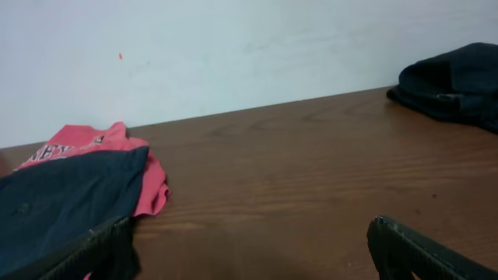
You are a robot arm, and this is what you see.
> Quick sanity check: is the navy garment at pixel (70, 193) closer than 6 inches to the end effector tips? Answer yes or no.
No
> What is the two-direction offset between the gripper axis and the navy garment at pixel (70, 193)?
Left: 9.8 inches, down: 5.7 inches
